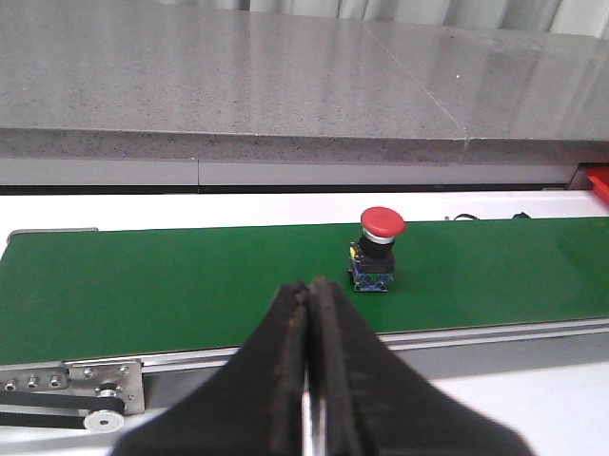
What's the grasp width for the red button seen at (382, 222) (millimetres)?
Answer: 37 mm
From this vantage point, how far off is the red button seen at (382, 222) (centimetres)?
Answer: 39.2 cm
